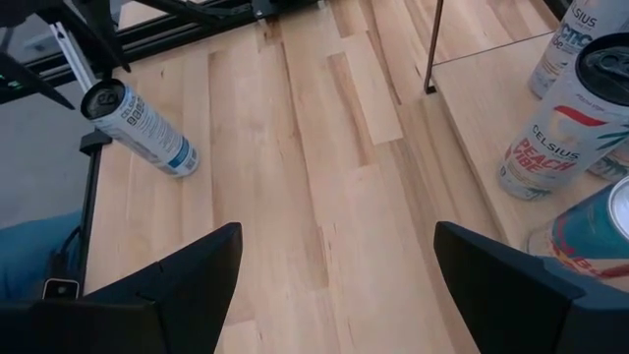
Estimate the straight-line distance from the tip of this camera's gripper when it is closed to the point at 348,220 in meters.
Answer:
0.29

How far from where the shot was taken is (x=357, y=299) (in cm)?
35.4

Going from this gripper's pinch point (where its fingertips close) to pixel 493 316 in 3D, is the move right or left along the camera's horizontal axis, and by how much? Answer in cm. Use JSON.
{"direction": "right", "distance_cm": 3.4}

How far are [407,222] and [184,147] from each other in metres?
0.31

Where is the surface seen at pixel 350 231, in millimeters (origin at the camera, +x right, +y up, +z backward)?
(46, -63, -386)

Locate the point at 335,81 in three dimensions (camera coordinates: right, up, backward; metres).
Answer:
(0.036, 0.147, -0.482)

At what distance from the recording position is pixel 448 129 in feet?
1.35

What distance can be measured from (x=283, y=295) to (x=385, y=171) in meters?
0.20

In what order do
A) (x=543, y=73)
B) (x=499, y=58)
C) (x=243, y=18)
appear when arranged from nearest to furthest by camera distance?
1. (x=543, y=73)
2. (x=499, y=58)
3. (x=243, y=18)

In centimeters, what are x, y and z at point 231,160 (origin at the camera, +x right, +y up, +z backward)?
(-11.6, 2.7, -46.4)

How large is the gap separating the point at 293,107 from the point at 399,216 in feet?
0.73

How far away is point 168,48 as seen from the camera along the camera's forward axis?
0.59 m

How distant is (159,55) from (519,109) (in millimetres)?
590

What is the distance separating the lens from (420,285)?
346 millimetres

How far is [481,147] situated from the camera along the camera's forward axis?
349 mm

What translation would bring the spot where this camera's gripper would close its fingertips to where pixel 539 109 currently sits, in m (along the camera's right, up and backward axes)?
(0.159, 0.070, -0.128)

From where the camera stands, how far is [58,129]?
0.60m

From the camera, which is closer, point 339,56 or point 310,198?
point 310,198

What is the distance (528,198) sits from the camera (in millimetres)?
310

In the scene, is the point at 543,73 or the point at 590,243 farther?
the point at 543,73

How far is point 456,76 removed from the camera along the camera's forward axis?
0.39m

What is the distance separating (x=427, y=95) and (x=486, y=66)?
7.8cm

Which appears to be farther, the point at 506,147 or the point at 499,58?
the point at 499,58

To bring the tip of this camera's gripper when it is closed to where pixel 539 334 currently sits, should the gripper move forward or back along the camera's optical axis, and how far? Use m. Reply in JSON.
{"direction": "back", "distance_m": 0.044}

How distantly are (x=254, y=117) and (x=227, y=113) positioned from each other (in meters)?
0.05

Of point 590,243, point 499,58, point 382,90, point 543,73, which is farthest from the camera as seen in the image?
point 382,90

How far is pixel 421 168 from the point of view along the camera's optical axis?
399 mm
